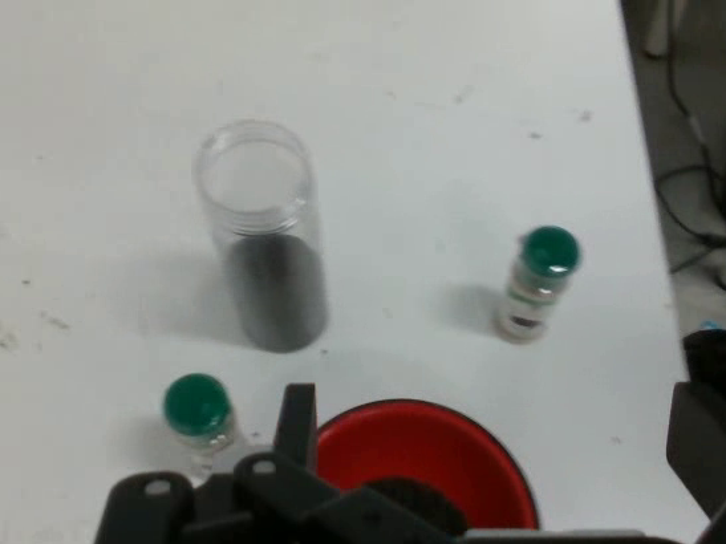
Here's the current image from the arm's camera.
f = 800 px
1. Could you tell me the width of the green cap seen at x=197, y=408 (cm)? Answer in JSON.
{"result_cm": 3.5}
